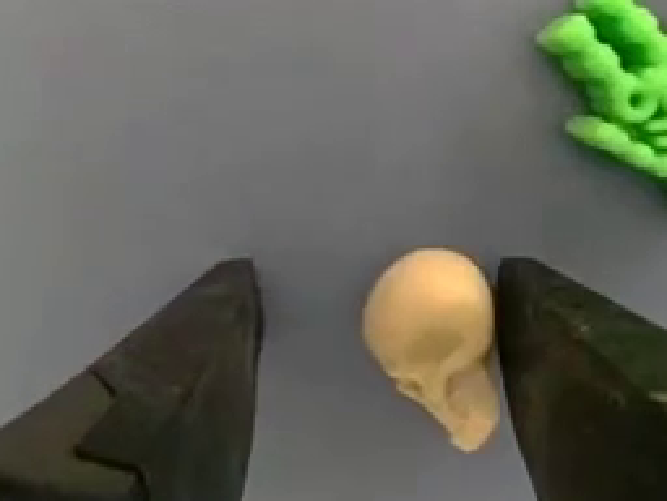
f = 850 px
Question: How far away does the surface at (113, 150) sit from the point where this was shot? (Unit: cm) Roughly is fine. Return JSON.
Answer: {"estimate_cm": 9}

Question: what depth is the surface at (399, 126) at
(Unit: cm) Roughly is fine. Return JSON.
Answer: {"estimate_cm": 10}

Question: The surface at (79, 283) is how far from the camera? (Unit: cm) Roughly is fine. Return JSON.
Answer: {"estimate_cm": 10}

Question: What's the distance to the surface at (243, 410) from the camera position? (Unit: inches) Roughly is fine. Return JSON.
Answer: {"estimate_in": 4}

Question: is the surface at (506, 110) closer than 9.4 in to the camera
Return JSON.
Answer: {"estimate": true}

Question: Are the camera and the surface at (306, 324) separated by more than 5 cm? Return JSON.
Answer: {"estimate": true}

